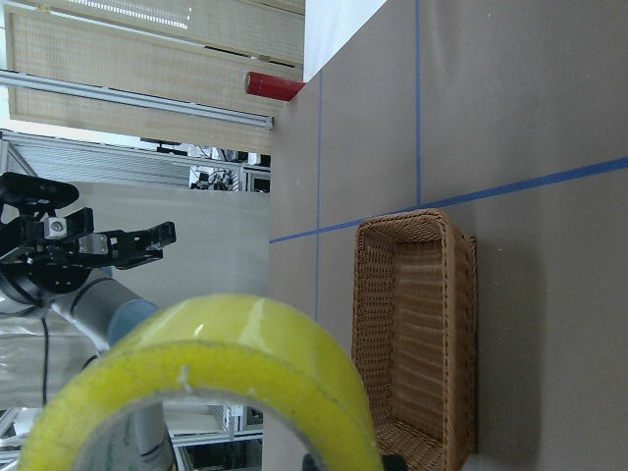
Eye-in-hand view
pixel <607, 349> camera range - 0.41 m
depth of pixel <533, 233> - 0.49 m
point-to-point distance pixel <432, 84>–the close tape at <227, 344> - 0.63 m
